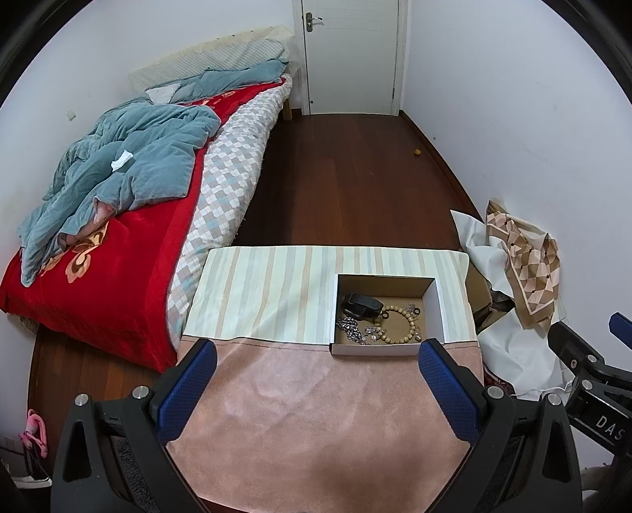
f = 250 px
est. distance point x=490, y=290 to the bed located at x=115, y=237	1.209 metres
farther one between point x=113, y=317 and point x=490, y=290	point x=490, y=290
foreground pick, the bed located at x=115, y=237 vs point x=337, y=393	point x=337, y=393
camera depth of the small open cardboard box located at x=435, y=306	0.381 metres
